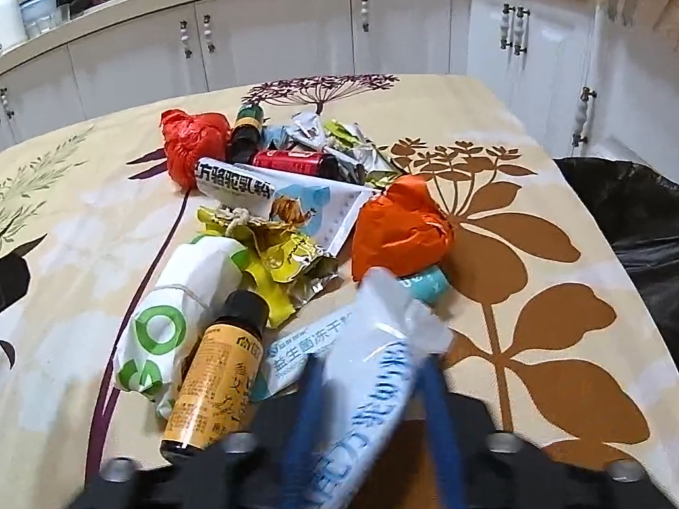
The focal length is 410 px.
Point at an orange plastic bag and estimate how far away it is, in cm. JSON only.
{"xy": [403, 230], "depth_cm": 15.8}
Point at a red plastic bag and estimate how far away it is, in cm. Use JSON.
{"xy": [192, 141], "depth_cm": 23.3}
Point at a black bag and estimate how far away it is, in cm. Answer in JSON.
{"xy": [668, 250], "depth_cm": 38.3}
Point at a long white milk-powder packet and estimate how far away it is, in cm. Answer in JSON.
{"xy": [274, 189], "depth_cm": 19.6}
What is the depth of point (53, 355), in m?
0.15
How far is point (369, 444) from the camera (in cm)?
9.5
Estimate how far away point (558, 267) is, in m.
0.18
